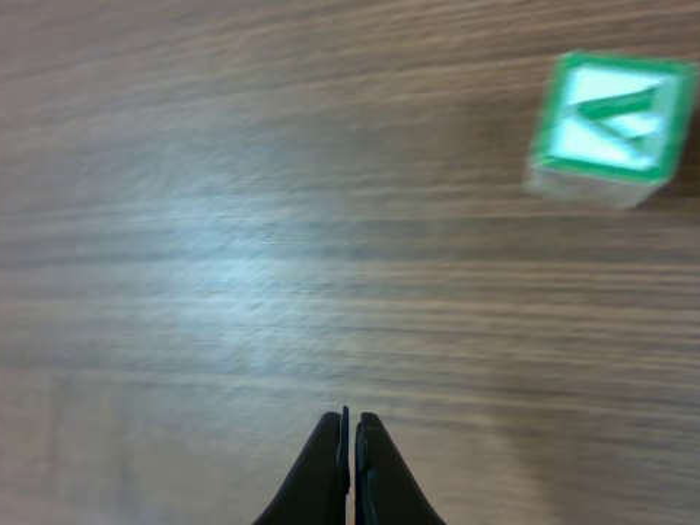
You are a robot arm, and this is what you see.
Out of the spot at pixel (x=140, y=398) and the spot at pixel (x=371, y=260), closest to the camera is the spot at pixel (x=371, y=260).
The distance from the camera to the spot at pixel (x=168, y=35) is 20.0 centimetres.
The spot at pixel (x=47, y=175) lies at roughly 21.5 centimetres from the camera.
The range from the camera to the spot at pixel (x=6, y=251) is 21.9 centimetres.
